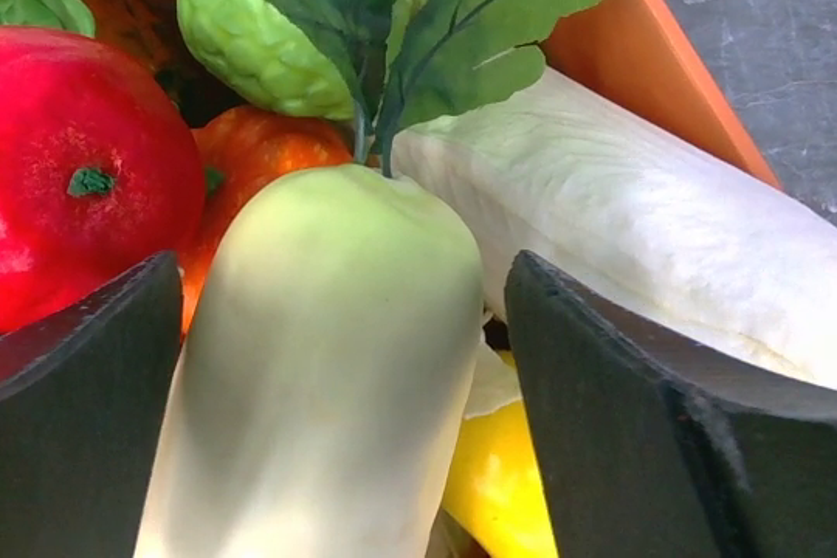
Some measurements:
Horizontal move in the image needed to bring the white radish to the red apple: left.
the on-screen vertical direction for getting the red apple to the white radish is down
